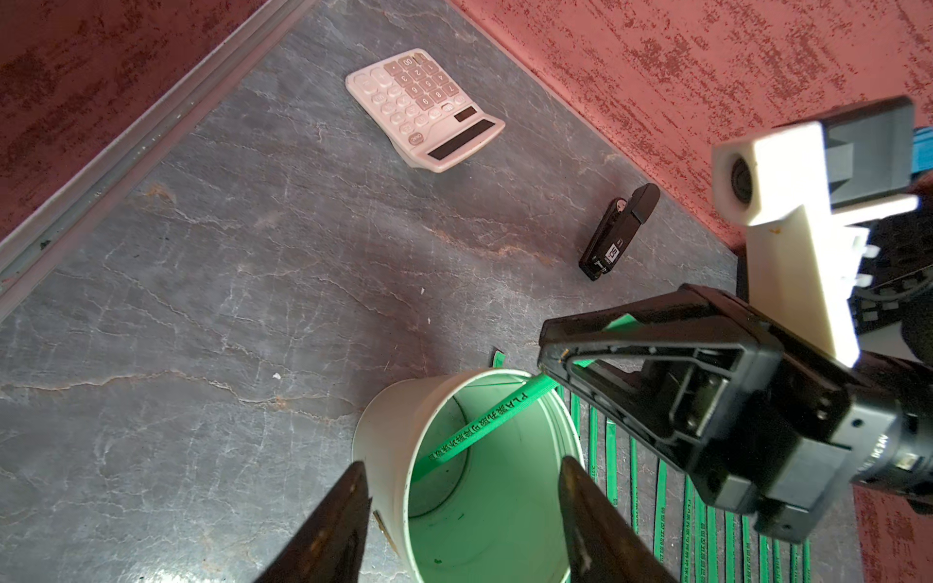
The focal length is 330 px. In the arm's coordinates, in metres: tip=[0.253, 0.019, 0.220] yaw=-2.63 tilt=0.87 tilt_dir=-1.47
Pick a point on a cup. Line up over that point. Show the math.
Cup: at (383, 479)
Spot straight below the gripper: (405, 448)
Offset right in the image ≈ -0.002 m
Offset up in the image ≈ -0.016 m
Image right, in the arm's axes = (cos(yaw), sin(yaw)) = (cos(-2.63), sin(-2.63)) = (-0.872, -0.490)
Image up, in the arm's axes = (-sin(yaw), cos(yaw)) = (0.490, -0.872)
Move = offset right × image right + offset up × image up = -0.002 × (-0.872, -0.490) + (-0.016) × (0.490, -0.872) = (-0.006, 0.015) m
Target = tip + move = (0.253, 0.019) + (-0.006, 0.015) = (0.247, 0.034) m
Length of the move = √((-0.006)² + 0.015²) = 0.016 m
Lined up before moving (within 0.02 m)? 0.016 < 0.02, so yes
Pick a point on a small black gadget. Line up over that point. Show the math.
Small black gadget: at (618, 232)
Spot straight below the gripper: (405, 448)
Offset right in the image ≈ 0.301 m
Offset up in the image ≈ 0.211 m
Image right, in the arm's axes = (cos(yaw), sin(yaw)) = (cos(-2.63), sin(-2.63)) = (-0.872, -0.490)
Image up, in the arm's axes = (-sin(yaw), cos(yaw)) = (0.490, -0.872)
Move = offset right × image right + offset up × image up = 0.301 × (-0.872, -0.490) + 0.211 × (0.490, -0.872) = (-0.159, -0.331) m
Target = tip + move = (0.253, 0.019) + (-0.159, -0.331) = (0.094, -0.312) m
Length of the move = √((-0.159)² + (-0.331)²) = 0.367 m
Lined up before moving (within 0.02 m)? 0.367 ≥ 0.02, so no
